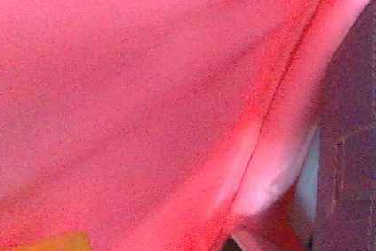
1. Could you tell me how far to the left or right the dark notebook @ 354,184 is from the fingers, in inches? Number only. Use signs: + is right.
1.2
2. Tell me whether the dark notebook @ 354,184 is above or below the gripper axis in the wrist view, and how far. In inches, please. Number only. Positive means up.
0.7
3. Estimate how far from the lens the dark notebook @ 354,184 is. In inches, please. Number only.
3.5
